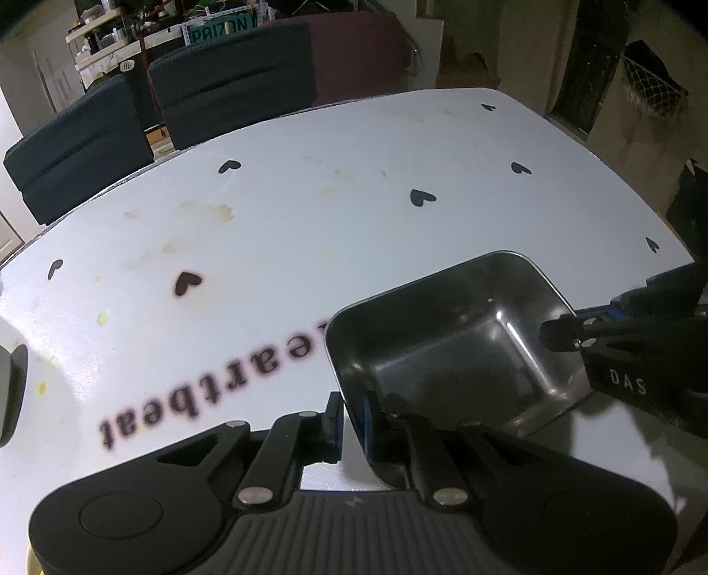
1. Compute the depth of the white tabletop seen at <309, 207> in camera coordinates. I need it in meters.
0.302m.
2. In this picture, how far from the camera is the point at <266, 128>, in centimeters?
39.1cm.
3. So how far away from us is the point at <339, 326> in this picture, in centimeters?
17.9cm.
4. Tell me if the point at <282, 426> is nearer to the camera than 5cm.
No.
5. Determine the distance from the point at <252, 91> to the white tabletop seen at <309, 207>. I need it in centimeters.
58.7cm.
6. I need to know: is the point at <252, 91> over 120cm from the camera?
No.
